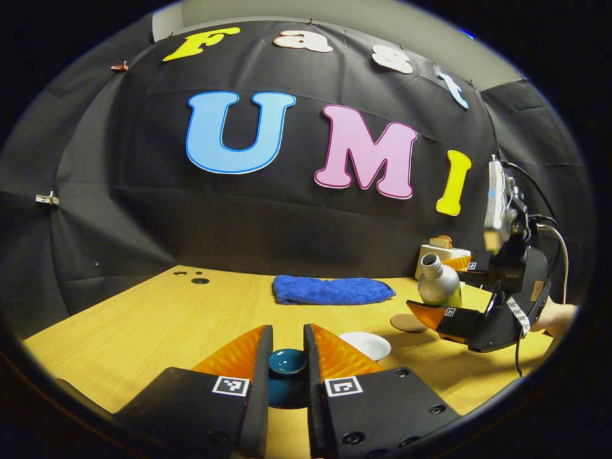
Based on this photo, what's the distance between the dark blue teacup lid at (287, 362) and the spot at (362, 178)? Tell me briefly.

It comes to 611 mm.

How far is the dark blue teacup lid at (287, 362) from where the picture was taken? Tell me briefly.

Maybe 91 mm.

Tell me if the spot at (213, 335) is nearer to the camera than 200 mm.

no

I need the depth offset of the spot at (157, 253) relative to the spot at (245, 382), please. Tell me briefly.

It's 499 mm farther away.

